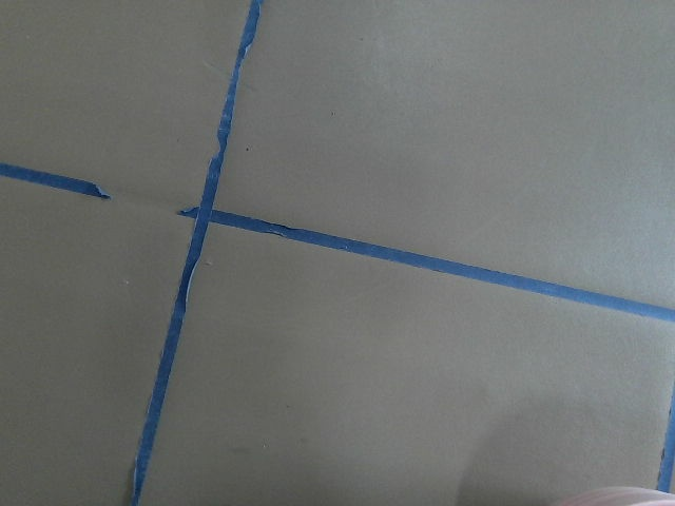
I'd like the distance from the camera to the point at (97, 313). Use mm. Digits only. 374
Please tell me the depth of the point at (102, 318) as seen from the camera. Use mm. Digits only. 374
What's the range from the camera to the point at (575, 396), in mm? Digits only. 389
Estimate the distance that separates the point at (572, 365) and the point at (540, 342). Use mm. Digits only. 32
How far away from the viewer does the point at (540, 342) sit, in mm? Digits only. 391
the camera and the point at (88, 82) more than 200 millimetres apart? Yes or no? Yes
Need depth of the point at (612, 285) from the camera. Use mm. Digits only. 396
